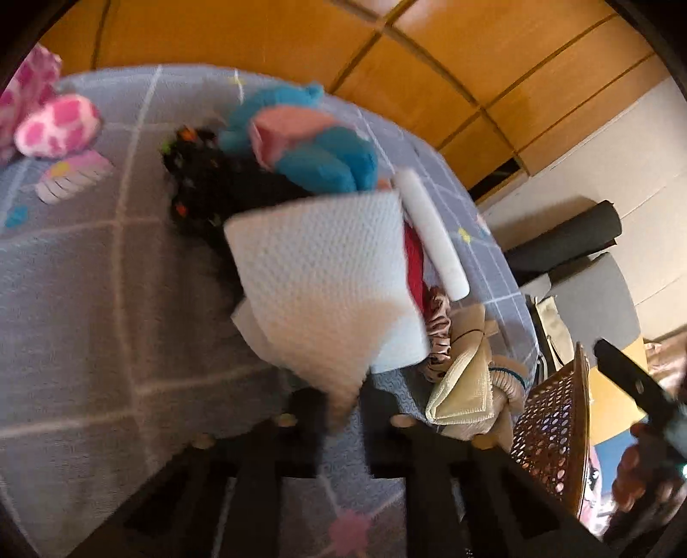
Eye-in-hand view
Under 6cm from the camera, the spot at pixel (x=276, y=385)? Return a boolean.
False
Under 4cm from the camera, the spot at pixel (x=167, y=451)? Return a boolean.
False
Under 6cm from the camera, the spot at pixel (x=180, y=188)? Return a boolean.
False
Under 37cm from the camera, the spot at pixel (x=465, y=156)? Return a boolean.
False
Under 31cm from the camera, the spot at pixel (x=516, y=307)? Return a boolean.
False
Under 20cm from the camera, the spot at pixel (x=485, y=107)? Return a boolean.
False
